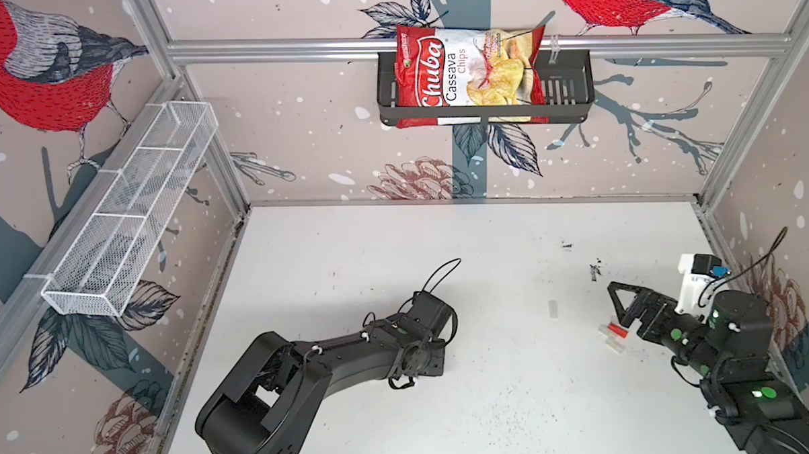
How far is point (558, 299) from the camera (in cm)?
105.4
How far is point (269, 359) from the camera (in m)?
0.502
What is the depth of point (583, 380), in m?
0.942
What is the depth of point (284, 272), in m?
1.117
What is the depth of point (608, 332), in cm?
98.4
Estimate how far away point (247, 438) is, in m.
0.473
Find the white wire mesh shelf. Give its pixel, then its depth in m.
(126, 226), 0.770 m
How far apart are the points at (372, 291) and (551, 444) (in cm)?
47.7
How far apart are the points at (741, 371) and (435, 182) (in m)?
0.816
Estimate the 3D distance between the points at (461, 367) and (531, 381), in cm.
13.6
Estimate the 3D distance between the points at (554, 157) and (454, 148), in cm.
24.4
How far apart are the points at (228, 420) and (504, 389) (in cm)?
55.0
